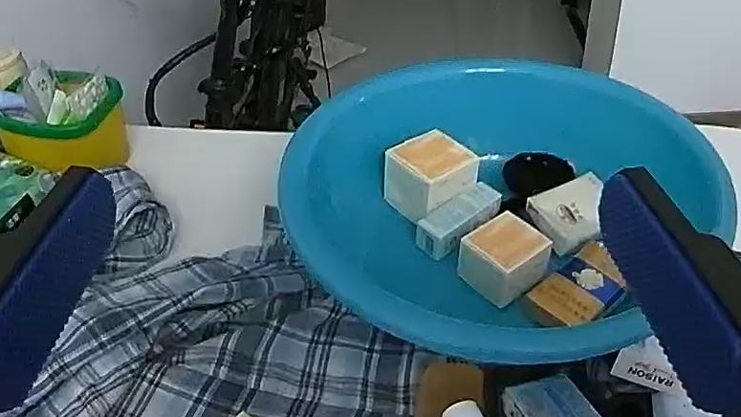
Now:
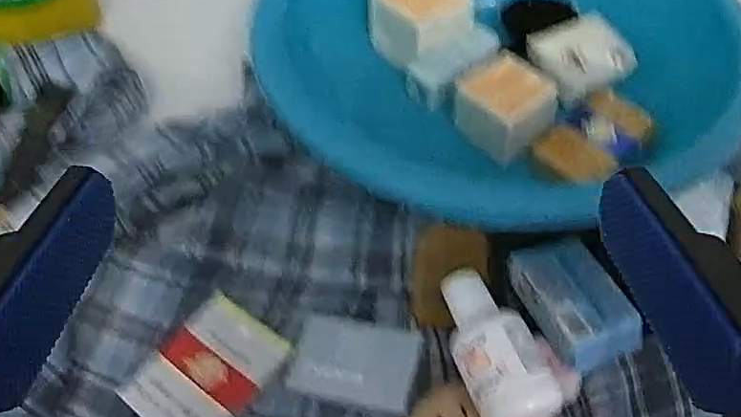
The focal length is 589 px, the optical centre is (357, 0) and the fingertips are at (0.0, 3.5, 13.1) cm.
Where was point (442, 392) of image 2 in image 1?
out of view
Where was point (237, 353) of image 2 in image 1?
out of view
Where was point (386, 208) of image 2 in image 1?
[394, 347]
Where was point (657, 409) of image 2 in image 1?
out of view
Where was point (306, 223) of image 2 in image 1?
[321, 356]
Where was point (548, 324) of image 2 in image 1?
out of view
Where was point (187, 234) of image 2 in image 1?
[212, 359]
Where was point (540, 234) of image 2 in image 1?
[531, 368]
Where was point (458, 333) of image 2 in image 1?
out of view
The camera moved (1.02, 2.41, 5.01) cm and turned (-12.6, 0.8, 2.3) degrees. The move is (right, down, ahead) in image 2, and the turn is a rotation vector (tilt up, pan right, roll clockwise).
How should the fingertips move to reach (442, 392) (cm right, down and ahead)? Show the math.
Same point in image 1: out of view, so can't triangulate
Depth by eye ≈ 24.7 cm
Right of the camera ≈ 4.3 cm
Down from the camera ≈ 19.8 cm
From the fingertips = (right, down, depth) − fingertips = (4.3, 19.8, 24.7) − (0.0, 3.5, 13.1) = (4.3, 16.3, 11.6) cm
Between the fingers? no
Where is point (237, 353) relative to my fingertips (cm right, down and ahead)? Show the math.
Same point in image 1: out of view, so can't triangulate
Depth by eye ≈ 26.6 cm
Right of the camera ≈ -6.3 cm
Down from the camera ≈ 18.6 cm
From the fingertips = (right, down, depth) − fingertips = (-6.3, 18.6, 26.6) − (0.0, 3.5, 13.1) = (-6.3, 15.1, 13.5) cm
Between the fingers? no
